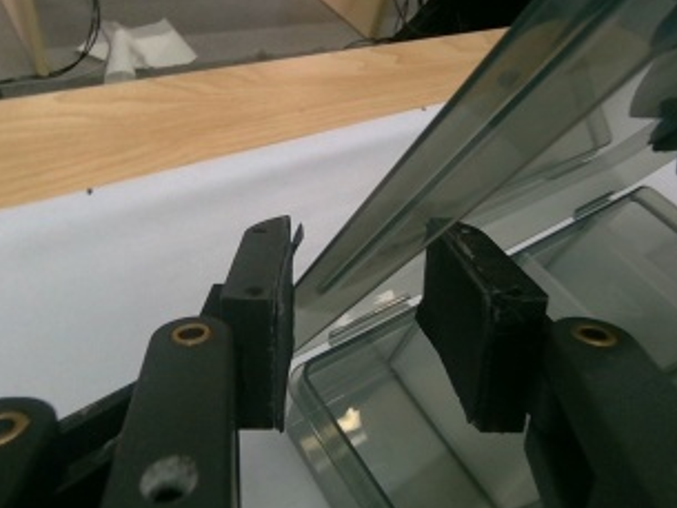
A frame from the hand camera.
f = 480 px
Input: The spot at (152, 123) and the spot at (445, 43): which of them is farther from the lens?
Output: the spot at (445, 43)
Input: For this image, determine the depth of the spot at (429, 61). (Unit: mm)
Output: 393 mm
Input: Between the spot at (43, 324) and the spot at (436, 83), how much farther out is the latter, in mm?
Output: 217 mm
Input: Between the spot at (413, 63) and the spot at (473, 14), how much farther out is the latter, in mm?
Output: 878 mm
